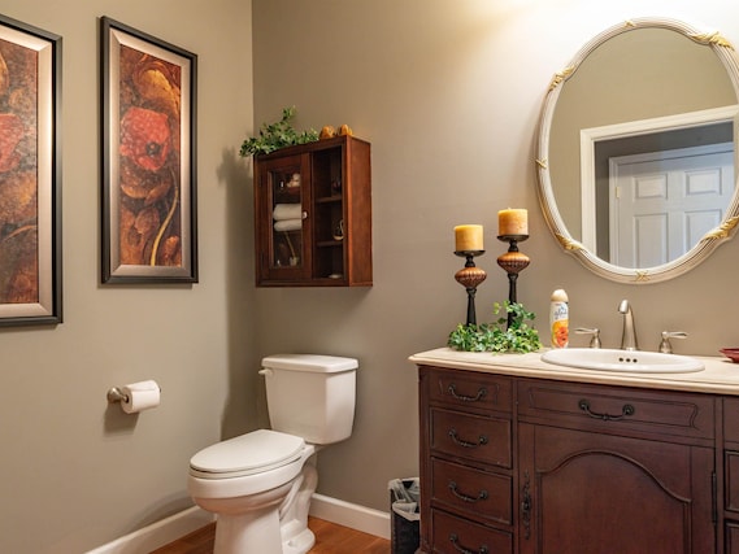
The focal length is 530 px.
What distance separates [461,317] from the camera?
7.00 feet

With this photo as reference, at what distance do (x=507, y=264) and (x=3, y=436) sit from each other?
1870mm

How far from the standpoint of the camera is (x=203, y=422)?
2517 millimetres

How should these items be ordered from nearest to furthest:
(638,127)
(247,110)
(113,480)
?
(638,127) < (113,480) < (247,110)

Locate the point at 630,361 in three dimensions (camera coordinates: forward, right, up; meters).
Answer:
(1.62, 0.79, -0.26)

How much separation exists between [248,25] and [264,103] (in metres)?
0.44

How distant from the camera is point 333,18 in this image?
2517mm

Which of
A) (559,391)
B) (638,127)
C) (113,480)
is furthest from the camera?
(113,480)

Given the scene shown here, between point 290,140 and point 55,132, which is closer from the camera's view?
point 55,132

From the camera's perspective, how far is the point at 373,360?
93.7 inches

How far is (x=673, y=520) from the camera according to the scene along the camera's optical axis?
1.33m

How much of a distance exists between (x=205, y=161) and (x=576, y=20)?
170 cm

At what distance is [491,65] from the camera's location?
6.78 ft

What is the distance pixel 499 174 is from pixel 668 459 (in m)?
1.13

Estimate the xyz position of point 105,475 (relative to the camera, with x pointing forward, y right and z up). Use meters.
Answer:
(2.11, -1.07, -0.81)

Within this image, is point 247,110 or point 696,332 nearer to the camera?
point 696,332

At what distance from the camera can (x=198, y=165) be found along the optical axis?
2509 millimetres

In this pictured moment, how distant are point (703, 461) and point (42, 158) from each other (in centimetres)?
229

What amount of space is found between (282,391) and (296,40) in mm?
1727

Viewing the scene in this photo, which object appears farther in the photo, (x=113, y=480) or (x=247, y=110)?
(x=247, y=110)

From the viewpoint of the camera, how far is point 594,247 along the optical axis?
1833 millimetres

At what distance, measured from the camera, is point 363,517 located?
2.40 m

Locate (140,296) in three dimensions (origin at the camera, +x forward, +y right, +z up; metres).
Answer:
(2.25, -0.99, -0.08)
